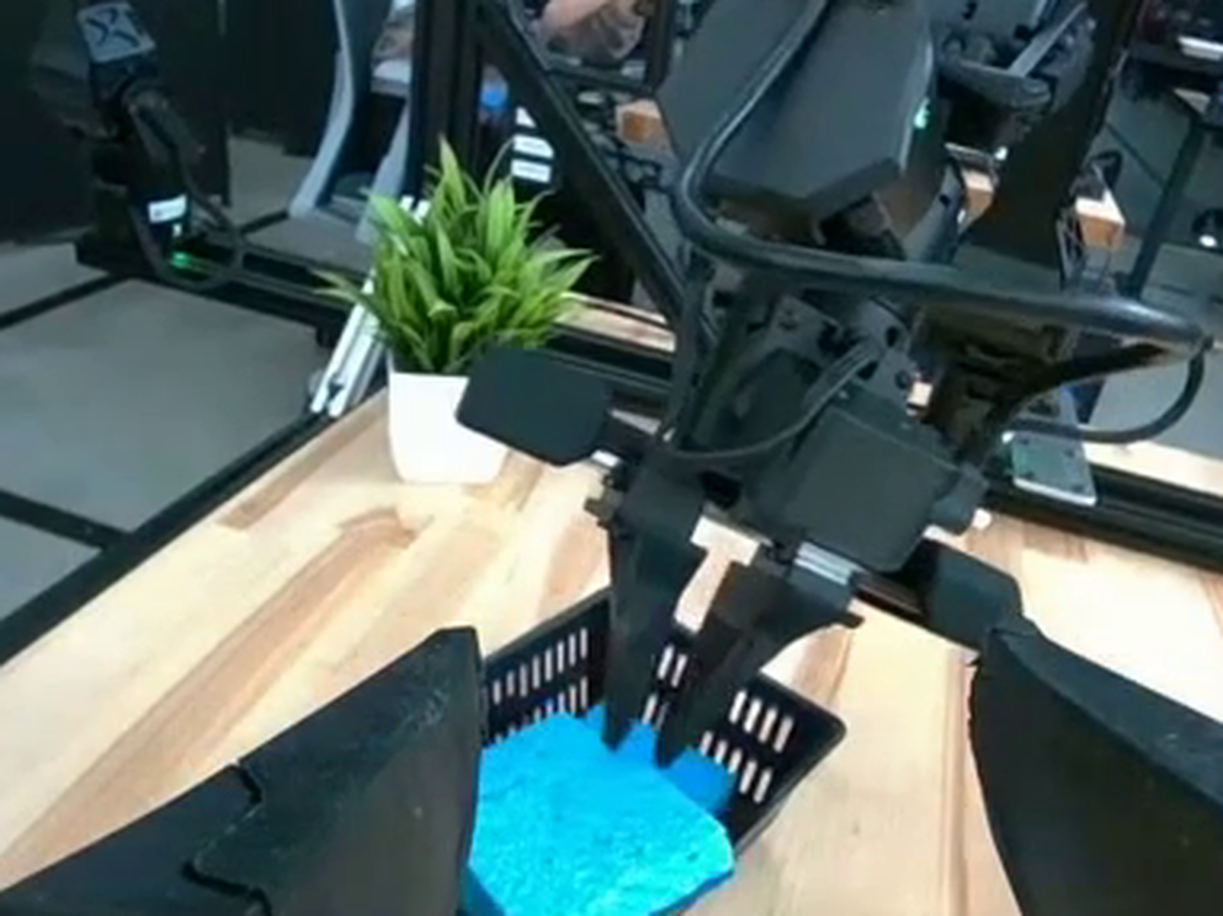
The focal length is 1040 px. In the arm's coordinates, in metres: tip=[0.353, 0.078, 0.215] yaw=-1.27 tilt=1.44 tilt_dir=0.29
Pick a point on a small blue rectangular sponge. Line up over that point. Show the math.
Small blue rectangular sponge: at (598, 850)
Going straight down, the gripper lands: below the picture
Gap right in the picture ~ -0.005 m
Gap up in the picture ~ 0.131 m
Picture right, in the arm's axes = (cos(yaw), sin(yaw)) = (cos(-1.27), sin(-1.27)) = (0.296, -0.955)
Picture up, in the arm's axes = (-sin(yaw), cos(yaw)) = (0.955, 0.296)
Move = gap right * picture right + gap up * picture up = -0.005 * (0.296, -0.955) + 0.131 * (0.955, 0.296) = (0.124, 0.044) m
New position = tip + move = (0.353, 0.078) + (0.124, 0.044) = (0.477, 0.122) m
Distance to move = sqrt(0.124**2 + 0.044**2) = 0.132 m
Lined up to begin with (within 0.02 m)? 0.132 >= 0.02, so no
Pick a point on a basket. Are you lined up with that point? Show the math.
Basket: at (774, 735)
Going straight down, the gripper lands: below the picture
Gap right in the picture ~ 0.058 m
Gap up in the picture ~ 0.210 m
Picture right, in the arm's axes = (cos(yaw), sin(yaw)) = (cos(-1.27), sin(-1.27)) = (0.296, -0.955)
Picture up, in the arm's axes = (-sin(yaw), cos(yaw)) = (0.955, 0.296)
Move = gap right * picture right + gap up * picture up = 0.058 * (0.296, -0.955) + 0.210 * (0.955, 0.296) = (0.218, 0.007) m
New position = tip + move = (0.353, 0.078) + (0.218, 0.007) = (0.571, 0.085) m
Distance to move = sqrt(0.218**2 + 0.007**2) = 0.218 m
Lined up (within 0.02 m)? 0.218 >= 0.02, so no
